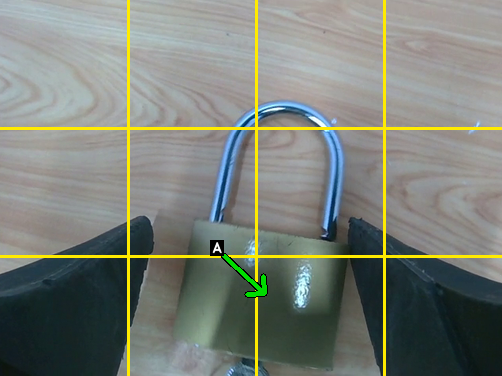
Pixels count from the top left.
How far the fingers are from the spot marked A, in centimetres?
3
